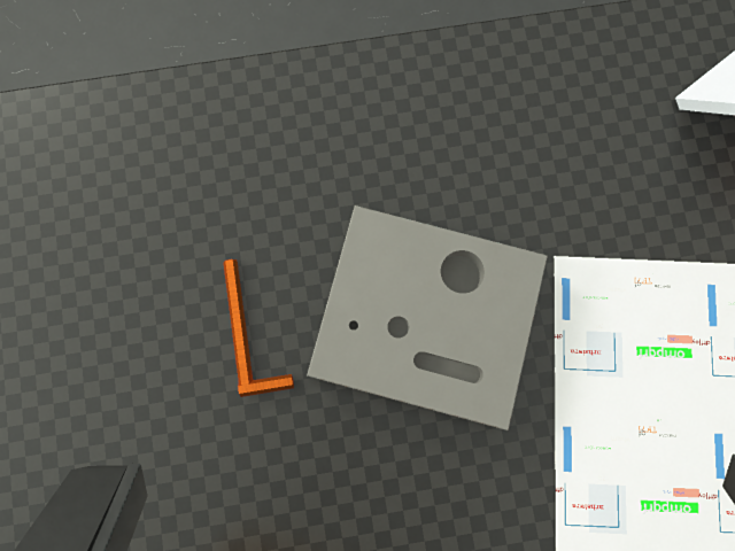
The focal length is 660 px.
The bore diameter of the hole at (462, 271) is 22 millimetres.
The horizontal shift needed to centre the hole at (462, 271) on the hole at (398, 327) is 43 millimetres.
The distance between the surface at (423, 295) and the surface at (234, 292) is 98 millimetres.
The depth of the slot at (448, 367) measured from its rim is 8 millimetres.
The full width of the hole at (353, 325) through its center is 5 millimetres.
